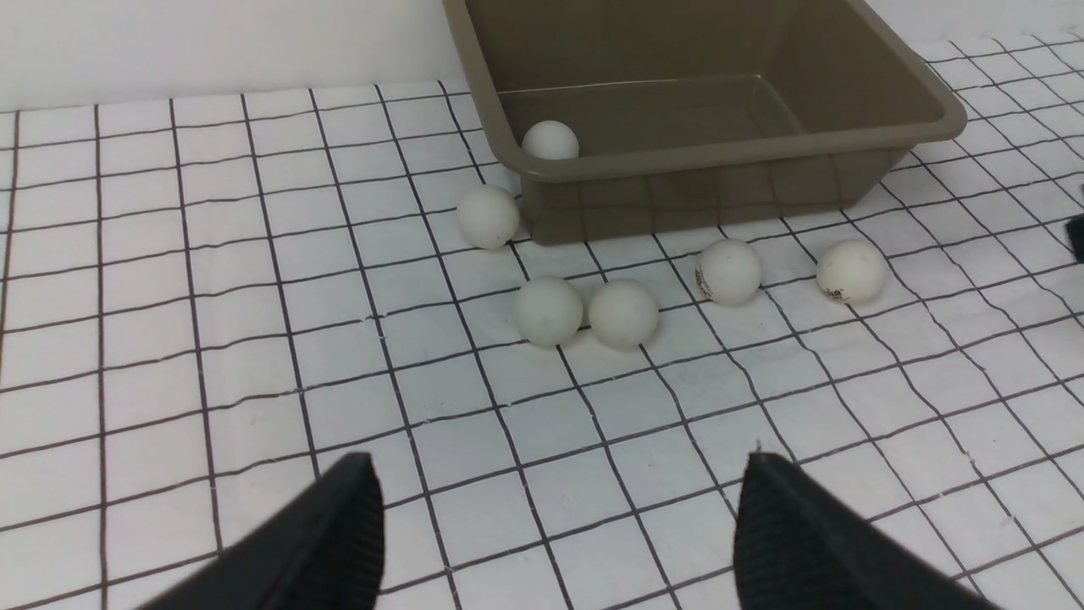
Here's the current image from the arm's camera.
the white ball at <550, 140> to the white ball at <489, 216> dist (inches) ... 3.2
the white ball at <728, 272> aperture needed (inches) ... 1.5
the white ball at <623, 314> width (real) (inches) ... 1.6
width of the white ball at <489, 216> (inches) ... 1.5
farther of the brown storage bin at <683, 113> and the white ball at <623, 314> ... brown storage bin
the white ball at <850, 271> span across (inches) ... 1.7
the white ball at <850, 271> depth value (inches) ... 19.0
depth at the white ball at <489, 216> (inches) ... 18.4
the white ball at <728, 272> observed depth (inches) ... 18.0
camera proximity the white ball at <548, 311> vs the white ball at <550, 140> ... white ball at <548, 311>
